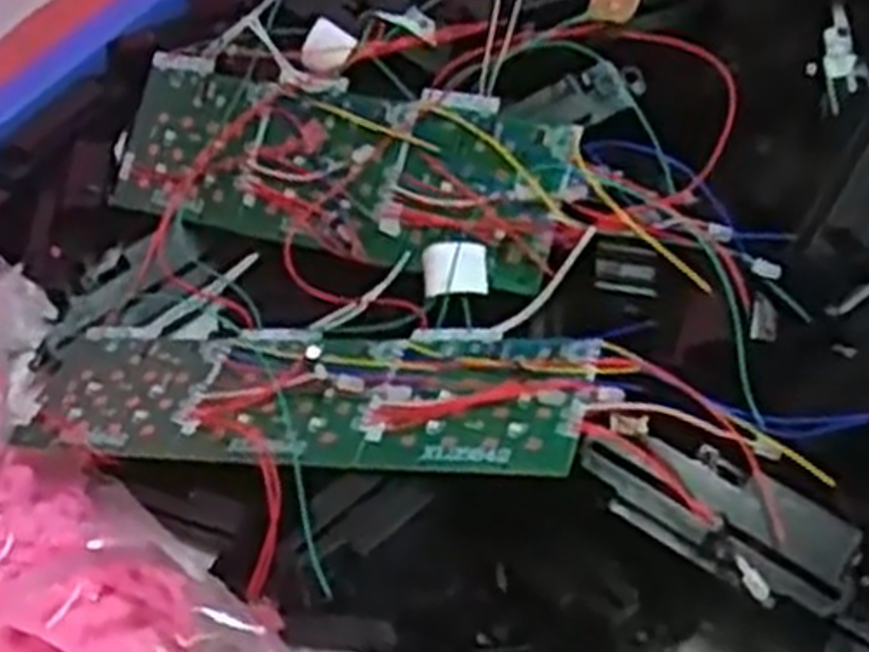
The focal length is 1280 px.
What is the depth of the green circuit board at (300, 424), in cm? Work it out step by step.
Opposite edges: (42, 395), (584, 406)
True size ≈ 19.8 cm
Size in pixels = √((584 - 42)² + (406 - 395)²) = 542 px
Depth = focal length · true size / size in pixels = 1280 · 19.8 / 542 = 46.8 cm
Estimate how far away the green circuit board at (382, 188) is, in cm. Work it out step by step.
Opposite edges: (135, 114), (578, 201)
True size ≈ 19.0 cm
Size in pixels = √((578 - 135)² + (201 - 114)²) = 451 px
Depth = focal length · true size / size in pixels = 1280 · 19.0 / 451 = 53.9 cm
